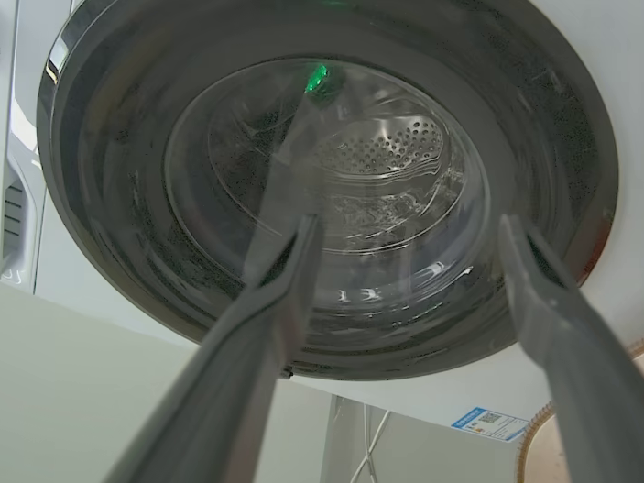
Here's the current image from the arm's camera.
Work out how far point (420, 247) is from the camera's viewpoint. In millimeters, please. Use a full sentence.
The camera is separated from point (420, 247) by 501 millimeters.
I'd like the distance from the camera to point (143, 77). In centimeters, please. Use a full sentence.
Point (143, 77) is at a depth of 34.8 centimeters.
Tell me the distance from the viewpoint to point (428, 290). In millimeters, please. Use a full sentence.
From the viewpoint of this photo, point (428, 290) is 492 millimeters away.
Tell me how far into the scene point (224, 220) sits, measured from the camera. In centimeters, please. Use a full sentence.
The distance from the camera to point (224, 220) is 49.8 centimeters.
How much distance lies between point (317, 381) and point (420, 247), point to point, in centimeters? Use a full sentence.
From point (317, 381) to point (420, 247) it is 25.4 centimeters.
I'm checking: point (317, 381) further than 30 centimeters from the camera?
yes
